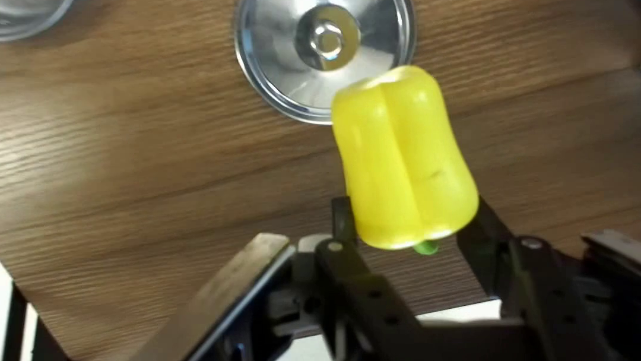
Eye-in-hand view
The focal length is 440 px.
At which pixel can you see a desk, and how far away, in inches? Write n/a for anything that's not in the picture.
(154, 165), 11 in
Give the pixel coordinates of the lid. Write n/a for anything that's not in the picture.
(326, 39)
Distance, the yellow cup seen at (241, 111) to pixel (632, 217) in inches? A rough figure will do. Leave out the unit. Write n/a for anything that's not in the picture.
n/a
